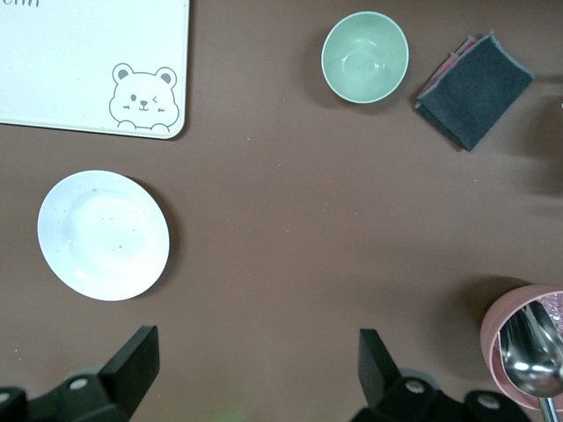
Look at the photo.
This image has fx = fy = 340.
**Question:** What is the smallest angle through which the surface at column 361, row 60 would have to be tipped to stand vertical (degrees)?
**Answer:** 83 deg

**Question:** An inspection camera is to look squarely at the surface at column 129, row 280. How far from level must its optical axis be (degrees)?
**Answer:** 61 deg

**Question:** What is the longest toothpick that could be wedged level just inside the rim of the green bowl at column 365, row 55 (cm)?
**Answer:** 10.9 cm

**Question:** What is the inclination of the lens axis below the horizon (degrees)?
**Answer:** 79 deg

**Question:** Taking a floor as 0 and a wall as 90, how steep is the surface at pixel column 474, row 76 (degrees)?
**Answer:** 5 deg

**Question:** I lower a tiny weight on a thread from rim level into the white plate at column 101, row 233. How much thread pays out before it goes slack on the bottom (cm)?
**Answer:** 2.9 cm

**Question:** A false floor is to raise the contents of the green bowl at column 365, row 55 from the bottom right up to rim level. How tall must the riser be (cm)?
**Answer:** 4.1 cm

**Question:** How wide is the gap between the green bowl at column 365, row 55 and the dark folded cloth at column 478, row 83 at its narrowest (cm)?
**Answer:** 4.2 cm

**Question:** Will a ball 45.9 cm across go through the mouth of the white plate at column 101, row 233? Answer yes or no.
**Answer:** no

